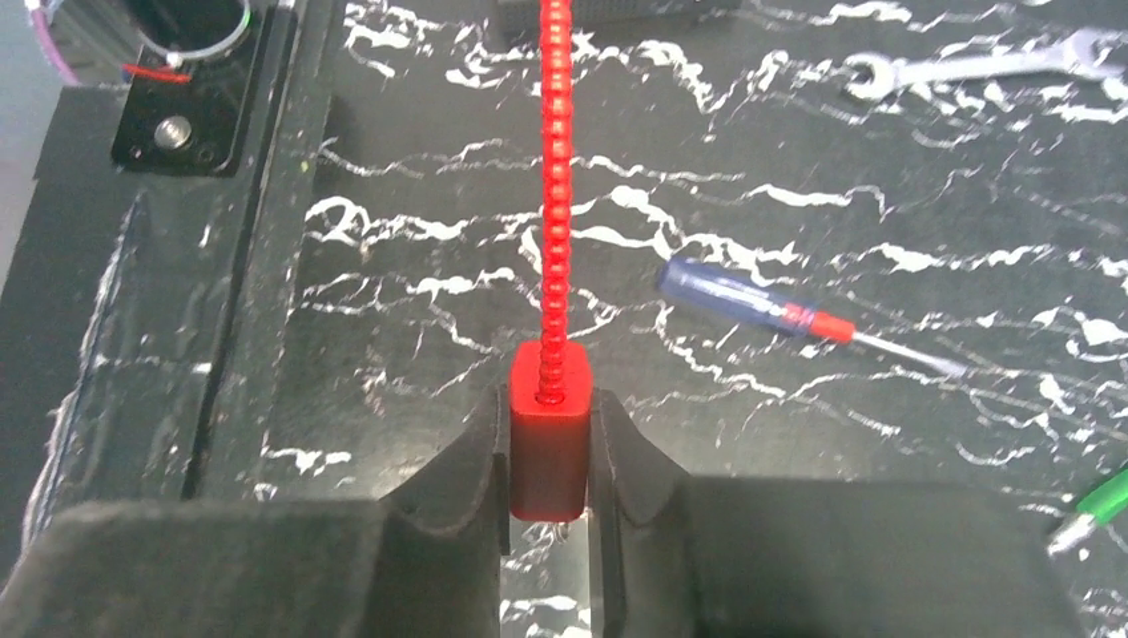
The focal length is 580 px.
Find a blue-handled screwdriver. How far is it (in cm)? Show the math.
Position in the image: (695, 282)
Edges: (660, 271), (964, 374)
Size in the image = √((964 - 660)² + (374 - 271)²) = 321 px
True size ≈ 17.4 cm
Depth = focal length · true size / size in the image = 580 · 17.4 / 321 = 31.4 cm
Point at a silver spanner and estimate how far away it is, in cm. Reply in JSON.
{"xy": [1067, 56], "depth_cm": 36.7}
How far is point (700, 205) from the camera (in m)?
0.334
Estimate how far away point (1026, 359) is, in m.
0.311
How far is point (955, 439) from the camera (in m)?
0.298
